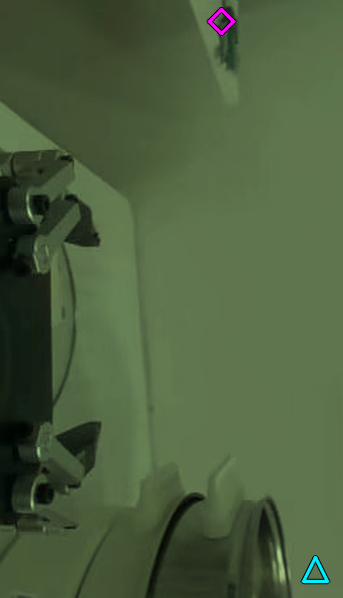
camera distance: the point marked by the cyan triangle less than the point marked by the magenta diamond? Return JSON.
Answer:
{"estimate": false}
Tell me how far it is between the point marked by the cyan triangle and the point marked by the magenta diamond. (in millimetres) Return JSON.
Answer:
{"estimate_mm": 743}
